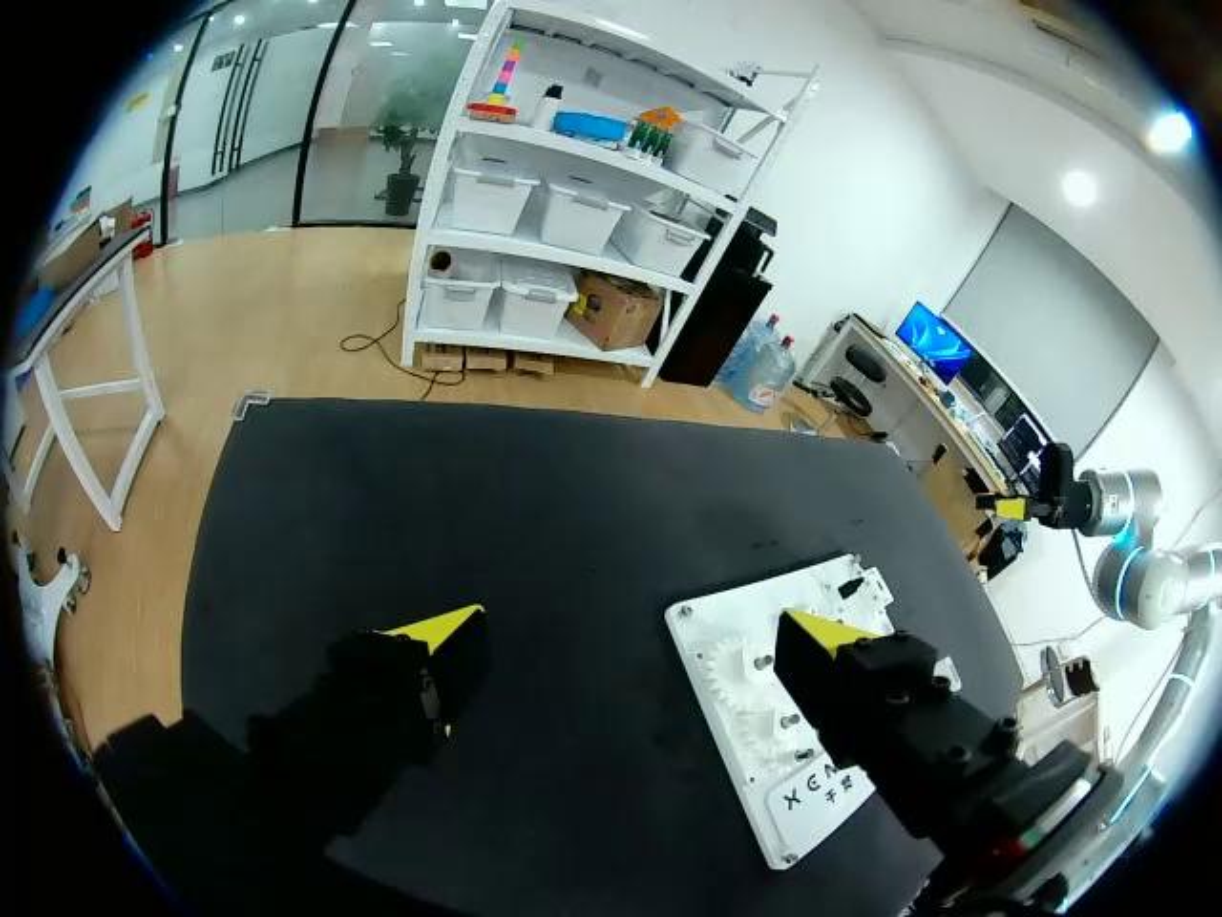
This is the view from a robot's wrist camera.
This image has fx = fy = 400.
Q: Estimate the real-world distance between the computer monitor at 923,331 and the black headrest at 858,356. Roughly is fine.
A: 102 centimeters
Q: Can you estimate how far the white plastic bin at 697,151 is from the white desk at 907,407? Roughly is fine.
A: 247 centimeters
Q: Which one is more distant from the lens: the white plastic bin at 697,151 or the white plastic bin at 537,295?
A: The white plastic bin at 537,295
